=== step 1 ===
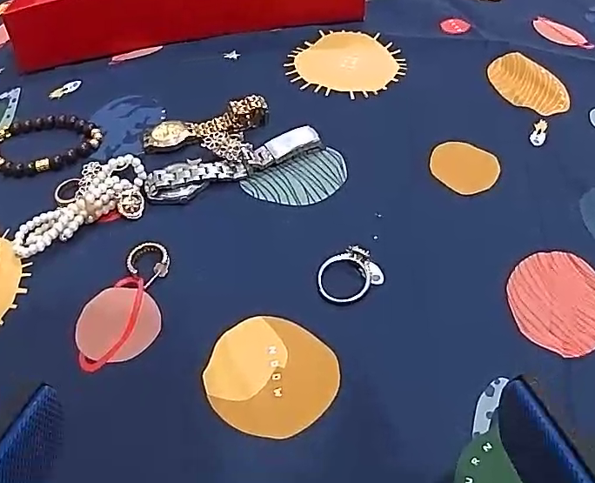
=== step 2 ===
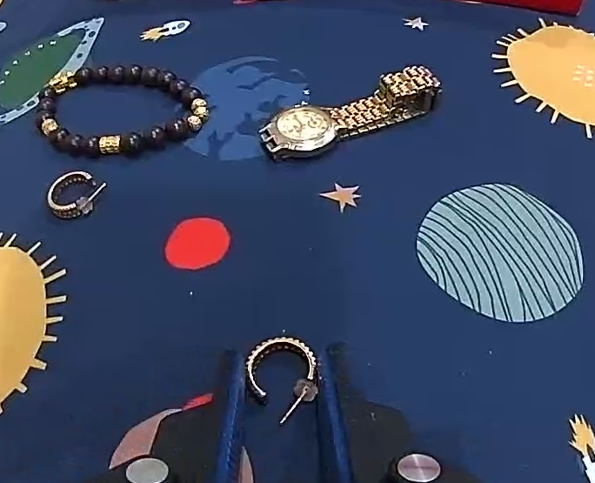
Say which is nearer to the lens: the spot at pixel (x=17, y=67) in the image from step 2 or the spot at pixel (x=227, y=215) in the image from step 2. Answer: The spot at pixel (x=227, y=215) in the image from step 2.
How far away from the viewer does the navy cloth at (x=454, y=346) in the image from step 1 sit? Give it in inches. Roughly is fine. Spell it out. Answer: Seven inches.
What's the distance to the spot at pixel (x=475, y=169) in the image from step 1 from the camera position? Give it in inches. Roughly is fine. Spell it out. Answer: Ten inches.
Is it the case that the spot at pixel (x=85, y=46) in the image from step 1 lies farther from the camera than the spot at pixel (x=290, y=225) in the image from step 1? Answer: Yes.
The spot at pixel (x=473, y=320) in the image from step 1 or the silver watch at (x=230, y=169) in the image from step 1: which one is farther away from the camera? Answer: The silver watch at (x=230, y=169) in the image from step 1.
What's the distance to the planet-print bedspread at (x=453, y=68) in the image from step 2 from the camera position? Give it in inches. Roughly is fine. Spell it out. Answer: Eight inches.
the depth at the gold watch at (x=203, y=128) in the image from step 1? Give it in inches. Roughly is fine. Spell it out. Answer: Eleven inches.
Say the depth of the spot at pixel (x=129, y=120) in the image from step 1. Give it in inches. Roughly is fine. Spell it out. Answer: Eleven inches.
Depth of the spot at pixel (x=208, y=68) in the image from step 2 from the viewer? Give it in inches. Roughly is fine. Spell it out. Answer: Eight inches.
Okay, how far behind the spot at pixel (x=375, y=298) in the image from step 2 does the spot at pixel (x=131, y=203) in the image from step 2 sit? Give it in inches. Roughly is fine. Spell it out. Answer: One inch.
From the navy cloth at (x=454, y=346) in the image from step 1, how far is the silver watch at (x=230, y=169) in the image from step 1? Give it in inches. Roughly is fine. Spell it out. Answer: Five inches.
